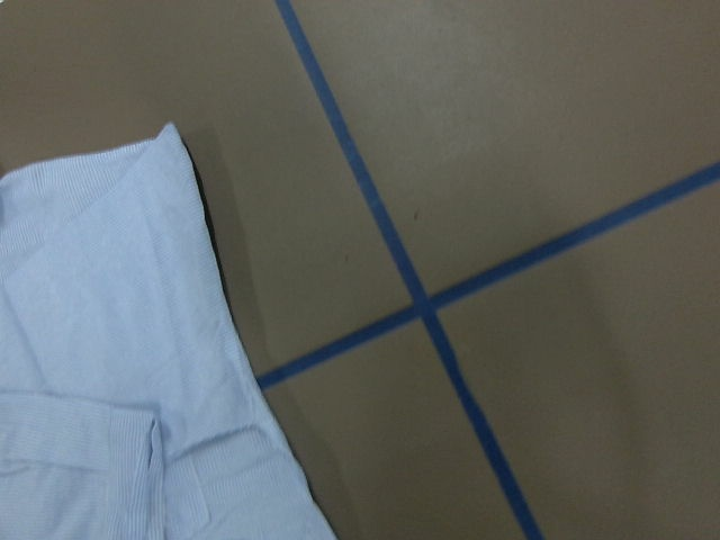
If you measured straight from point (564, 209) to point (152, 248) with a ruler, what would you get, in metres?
about 0.287m
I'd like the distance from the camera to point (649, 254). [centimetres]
about 30.5cm
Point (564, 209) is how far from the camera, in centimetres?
about 32.0cm
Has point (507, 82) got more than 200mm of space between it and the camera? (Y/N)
Y
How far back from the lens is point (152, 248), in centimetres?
about 38.4cm
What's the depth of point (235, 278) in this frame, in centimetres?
about 37.0cm
